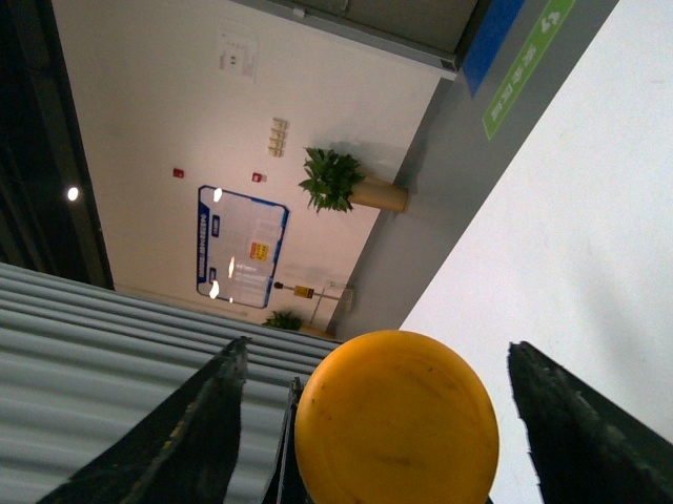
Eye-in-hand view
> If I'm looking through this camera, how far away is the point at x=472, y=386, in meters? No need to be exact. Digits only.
0.08
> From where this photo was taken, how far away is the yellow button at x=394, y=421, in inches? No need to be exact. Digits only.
3
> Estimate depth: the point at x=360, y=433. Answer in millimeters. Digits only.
77
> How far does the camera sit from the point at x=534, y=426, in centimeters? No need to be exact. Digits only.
8
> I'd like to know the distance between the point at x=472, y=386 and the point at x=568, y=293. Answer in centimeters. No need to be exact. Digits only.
35
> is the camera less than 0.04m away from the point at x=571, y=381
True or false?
False
